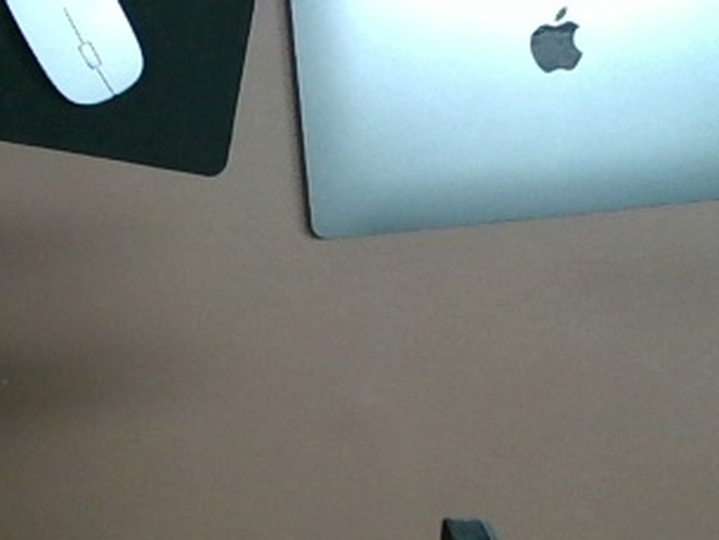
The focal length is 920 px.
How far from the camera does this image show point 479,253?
0.58 m

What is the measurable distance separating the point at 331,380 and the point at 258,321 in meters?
0.06

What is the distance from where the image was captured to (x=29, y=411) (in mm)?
566

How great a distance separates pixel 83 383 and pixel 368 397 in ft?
0.59

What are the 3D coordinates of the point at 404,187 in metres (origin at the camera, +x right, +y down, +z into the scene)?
(0.026, -0.050, 0.557)

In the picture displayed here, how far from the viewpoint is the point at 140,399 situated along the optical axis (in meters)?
0.57

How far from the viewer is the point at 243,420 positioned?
0.59 m

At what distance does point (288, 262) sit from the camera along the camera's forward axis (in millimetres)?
565

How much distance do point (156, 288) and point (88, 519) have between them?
163 mm

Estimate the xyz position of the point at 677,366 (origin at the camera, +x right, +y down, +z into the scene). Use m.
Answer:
(0.199, 0.060, 0.615)

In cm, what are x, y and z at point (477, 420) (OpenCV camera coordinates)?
(7.3, 9.5, 60.7)

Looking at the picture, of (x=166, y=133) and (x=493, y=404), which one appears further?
(x=493, y=404)

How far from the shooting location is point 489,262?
582 mm

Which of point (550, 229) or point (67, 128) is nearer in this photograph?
point (67, 128)

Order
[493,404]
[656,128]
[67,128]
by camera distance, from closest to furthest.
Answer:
[67,128] < [656,128] < [493,404]

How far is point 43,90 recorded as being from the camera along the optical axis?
0.52m

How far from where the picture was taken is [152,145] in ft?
1.76

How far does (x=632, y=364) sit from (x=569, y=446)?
2.62 inches

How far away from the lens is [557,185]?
569 mm

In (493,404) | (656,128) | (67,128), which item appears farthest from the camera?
(493,404)

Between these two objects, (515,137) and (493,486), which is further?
(493,486)

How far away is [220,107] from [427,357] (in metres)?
0.20

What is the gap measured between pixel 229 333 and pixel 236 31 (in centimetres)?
18.6
